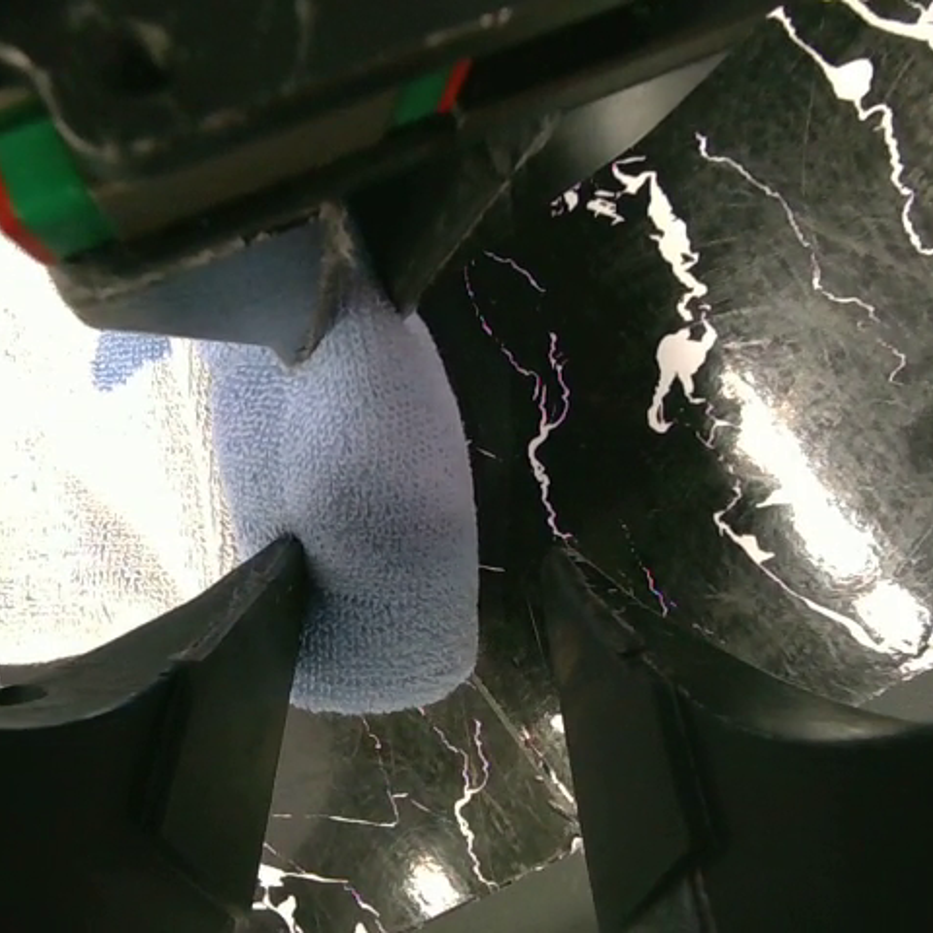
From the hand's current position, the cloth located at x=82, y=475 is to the left.
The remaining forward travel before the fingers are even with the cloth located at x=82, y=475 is 2.8 cm.
